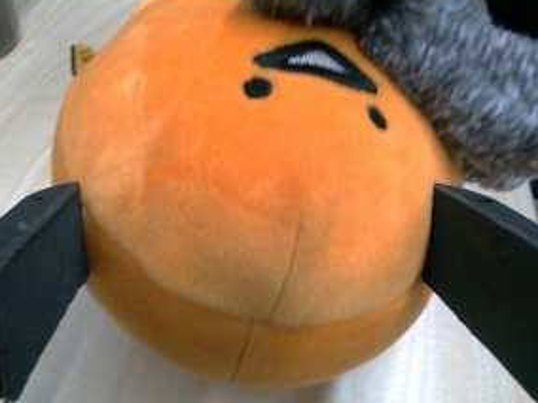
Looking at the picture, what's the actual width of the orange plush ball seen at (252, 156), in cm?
I'd say 9.0 cm.
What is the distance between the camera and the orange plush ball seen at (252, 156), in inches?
About 3.0 in from the camera.
